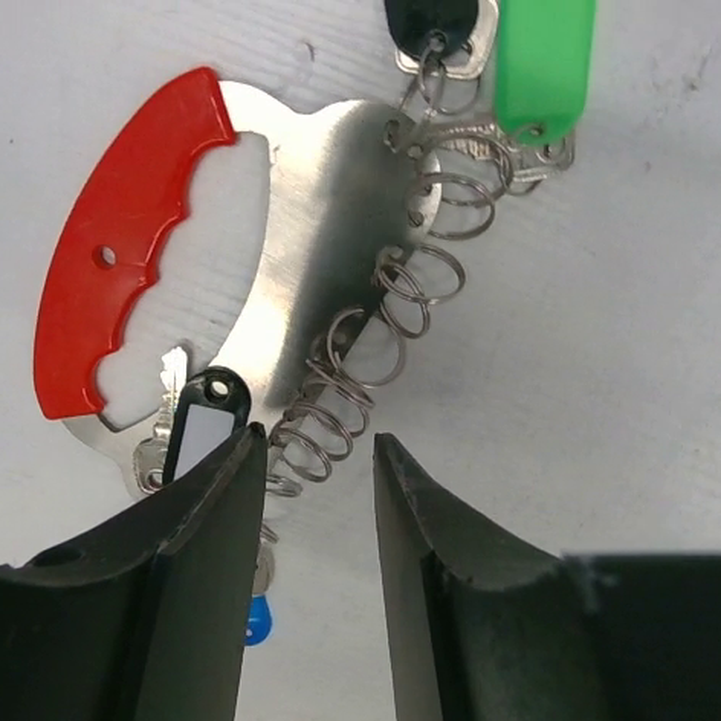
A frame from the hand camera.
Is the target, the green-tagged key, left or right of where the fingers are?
Right

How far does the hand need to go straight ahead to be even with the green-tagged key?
7.4 cm

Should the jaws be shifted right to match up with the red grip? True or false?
False

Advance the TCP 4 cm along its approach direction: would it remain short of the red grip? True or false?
True

